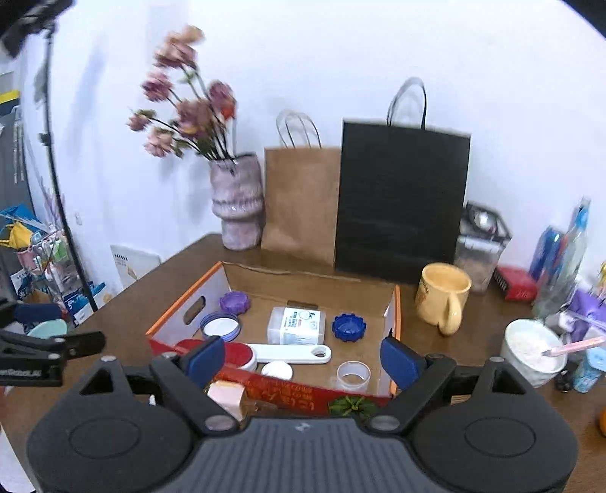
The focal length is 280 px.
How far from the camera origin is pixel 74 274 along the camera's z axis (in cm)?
145.2

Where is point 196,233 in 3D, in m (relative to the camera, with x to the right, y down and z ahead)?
(-0.365, -0.136, 0.905)

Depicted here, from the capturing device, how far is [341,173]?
531 millimetres

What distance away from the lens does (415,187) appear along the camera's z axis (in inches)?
18.95

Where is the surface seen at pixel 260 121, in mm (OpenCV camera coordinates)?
(-111, -387, 636)

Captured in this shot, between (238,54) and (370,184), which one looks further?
(238,54)

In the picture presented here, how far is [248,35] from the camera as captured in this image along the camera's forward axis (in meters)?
0.519

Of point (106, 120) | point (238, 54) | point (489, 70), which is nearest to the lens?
point (489, 70)

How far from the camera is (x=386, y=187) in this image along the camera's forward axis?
0.505m

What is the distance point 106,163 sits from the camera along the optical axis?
931 millimetres

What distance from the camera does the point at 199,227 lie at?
889mm

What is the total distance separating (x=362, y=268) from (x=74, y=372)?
61.0cm

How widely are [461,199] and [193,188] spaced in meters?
0.753

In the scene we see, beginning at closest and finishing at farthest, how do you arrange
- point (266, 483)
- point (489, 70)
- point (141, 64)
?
point (266, 483) < point (489, 70) < point (141, 64)

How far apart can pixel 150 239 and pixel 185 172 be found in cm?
38.7

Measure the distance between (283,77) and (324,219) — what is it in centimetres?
36.9

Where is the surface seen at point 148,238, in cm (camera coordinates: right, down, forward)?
(-64.0, -14.4, 103.0)

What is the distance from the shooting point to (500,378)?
7.3cm

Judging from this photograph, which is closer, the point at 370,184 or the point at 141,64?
the point at 370,184

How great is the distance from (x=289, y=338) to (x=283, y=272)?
13.5 cm

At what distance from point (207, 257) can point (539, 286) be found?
0.805 meters

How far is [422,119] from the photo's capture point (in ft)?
1.635

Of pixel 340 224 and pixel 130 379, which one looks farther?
pixel 340 224
